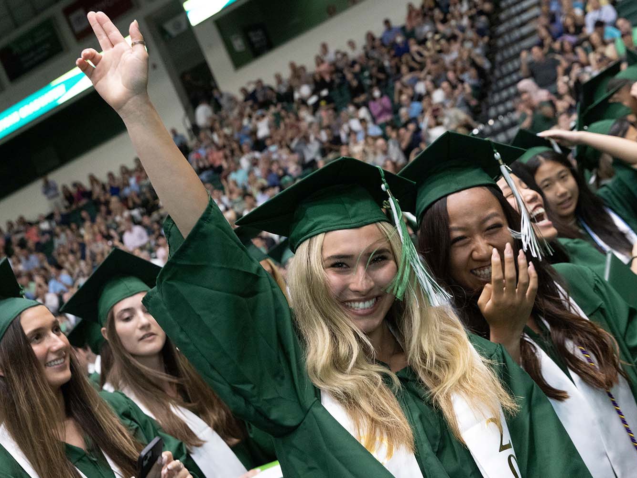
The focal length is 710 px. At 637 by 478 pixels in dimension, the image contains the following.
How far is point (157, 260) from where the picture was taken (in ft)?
46.2

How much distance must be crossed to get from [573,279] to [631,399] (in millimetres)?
488

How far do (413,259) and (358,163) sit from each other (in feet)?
1.13

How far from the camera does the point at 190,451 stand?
3.35m

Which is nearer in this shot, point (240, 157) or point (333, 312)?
point (333, 312)

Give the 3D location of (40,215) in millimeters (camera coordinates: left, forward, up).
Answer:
(8232, 21337, 688)

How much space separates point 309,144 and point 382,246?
13.6m

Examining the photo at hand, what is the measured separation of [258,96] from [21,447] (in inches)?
644

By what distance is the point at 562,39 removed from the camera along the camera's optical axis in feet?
37.2

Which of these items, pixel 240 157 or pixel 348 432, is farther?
pixel 240 157

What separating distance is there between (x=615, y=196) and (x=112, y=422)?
312cm

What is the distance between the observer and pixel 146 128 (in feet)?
5.88

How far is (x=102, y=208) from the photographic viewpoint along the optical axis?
63.3 ft

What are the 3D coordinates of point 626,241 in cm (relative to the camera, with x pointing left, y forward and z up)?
(-167, 378, -1)

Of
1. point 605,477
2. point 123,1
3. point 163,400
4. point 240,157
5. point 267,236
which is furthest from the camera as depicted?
point 123,1

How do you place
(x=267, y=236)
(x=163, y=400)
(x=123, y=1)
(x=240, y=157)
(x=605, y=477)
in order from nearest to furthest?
1. (x=605, y=477)
2. (x=163, y=400)
3. (x=267, y=236)
4. (x=240, y=157)
5. (x=123, y=1)

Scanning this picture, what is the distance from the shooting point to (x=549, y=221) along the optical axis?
10.5ft

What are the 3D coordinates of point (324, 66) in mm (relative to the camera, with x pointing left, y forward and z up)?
(-141, 17225, 4197)

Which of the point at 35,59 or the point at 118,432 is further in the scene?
the point at 35,59

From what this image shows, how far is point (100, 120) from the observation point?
70.6 ft

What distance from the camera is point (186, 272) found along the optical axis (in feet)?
5.97

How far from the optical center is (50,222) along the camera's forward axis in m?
20.6

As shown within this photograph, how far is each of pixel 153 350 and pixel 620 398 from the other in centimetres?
226
